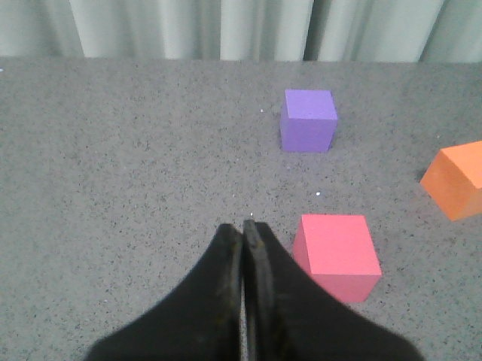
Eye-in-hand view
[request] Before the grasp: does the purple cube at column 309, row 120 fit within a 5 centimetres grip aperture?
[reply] No.
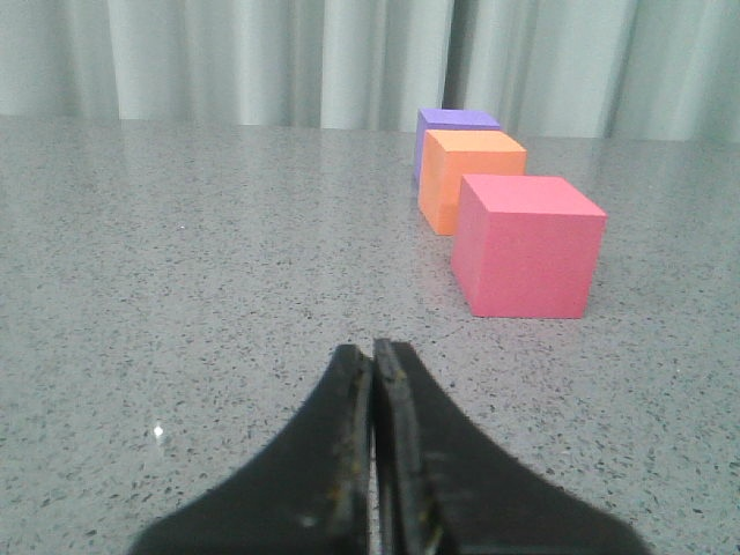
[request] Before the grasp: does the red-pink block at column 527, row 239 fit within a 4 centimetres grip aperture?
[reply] No.
